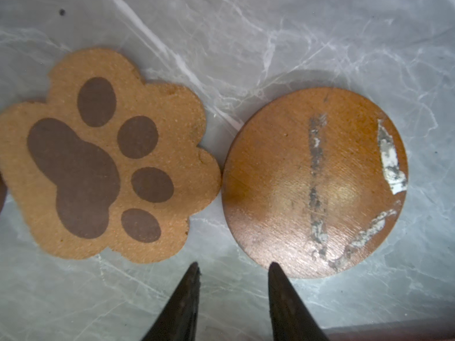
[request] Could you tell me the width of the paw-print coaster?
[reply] About 4.7 inches.
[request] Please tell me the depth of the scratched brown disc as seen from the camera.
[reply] About 4.5 inches.
